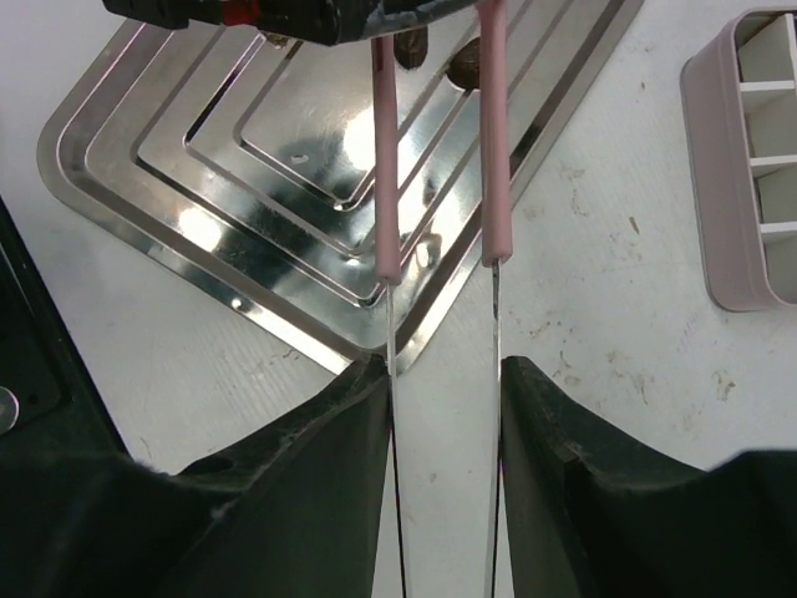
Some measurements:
* **the silver tray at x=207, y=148 forward distance from tips along the tool axis:** 8.0 inches
* **lateral gap from the jaws to the silver tray:** left 5.9 inches
